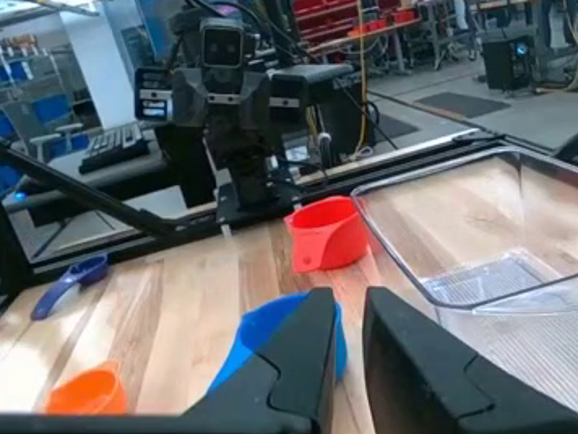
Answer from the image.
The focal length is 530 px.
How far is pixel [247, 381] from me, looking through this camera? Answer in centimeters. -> About 6.6 centimeters from the camera.
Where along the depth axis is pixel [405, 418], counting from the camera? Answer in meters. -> I'd estimate 0.077 meters.
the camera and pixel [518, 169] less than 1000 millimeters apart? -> Yes
